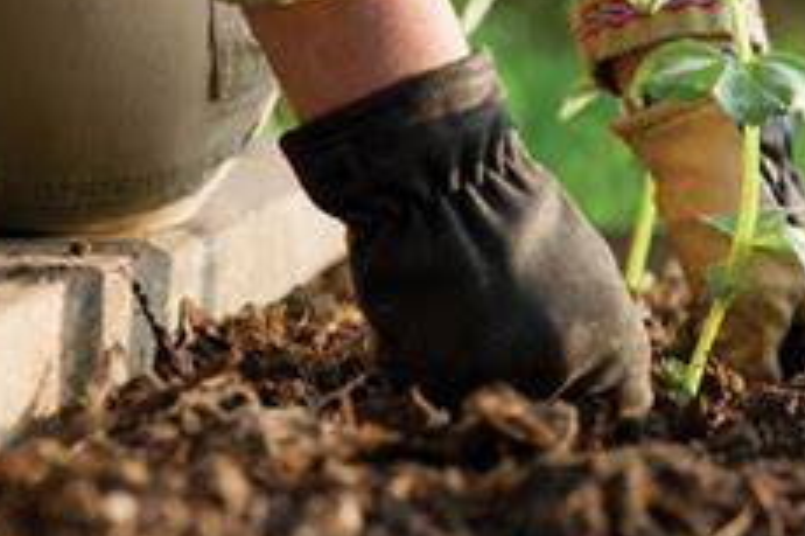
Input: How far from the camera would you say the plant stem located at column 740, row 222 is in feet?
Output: Roughly 4.1 feet.
